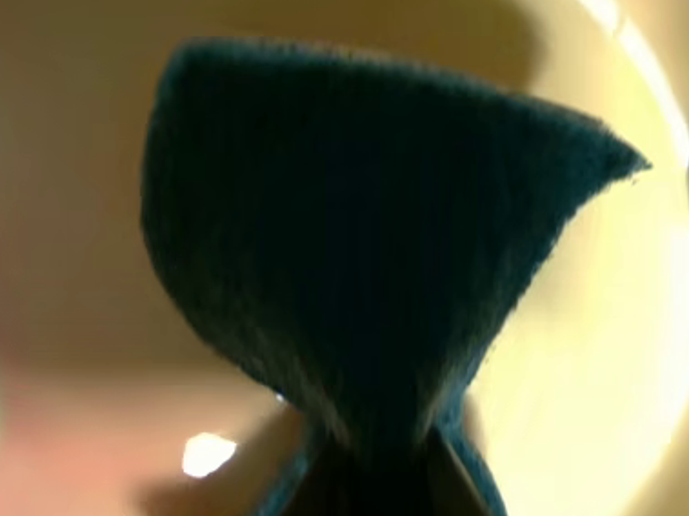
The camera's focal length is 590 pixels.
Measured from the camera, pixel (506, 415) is 11.7 centimetres away.
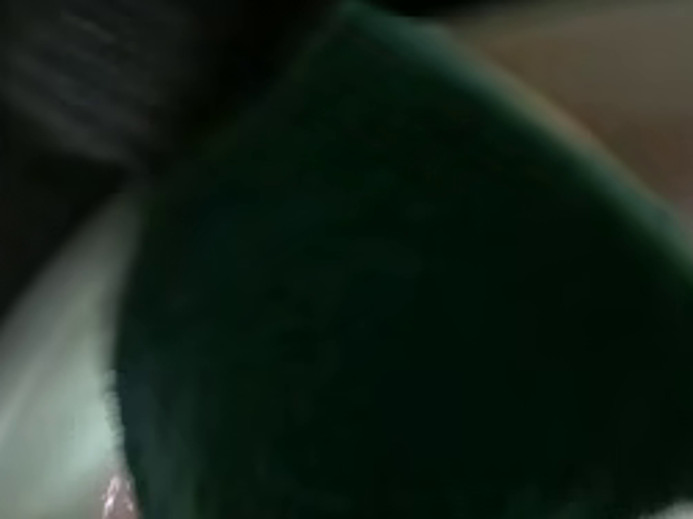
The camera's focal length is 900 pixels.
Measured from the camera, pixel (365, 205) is 10.0 centimetres away.
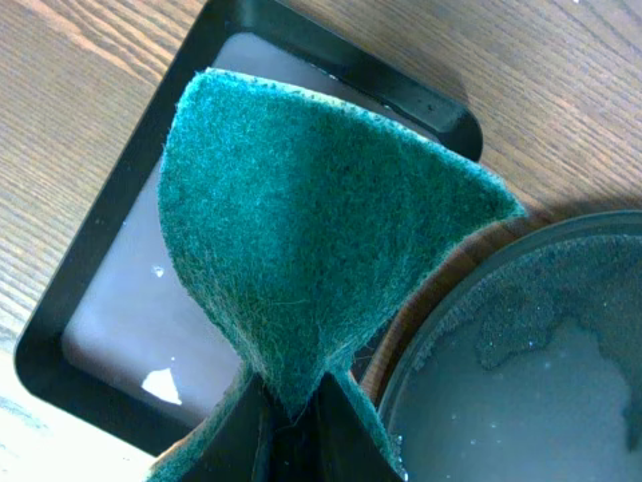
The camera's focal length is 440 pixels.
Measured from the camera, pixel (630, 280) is 31.8 centimetres away.
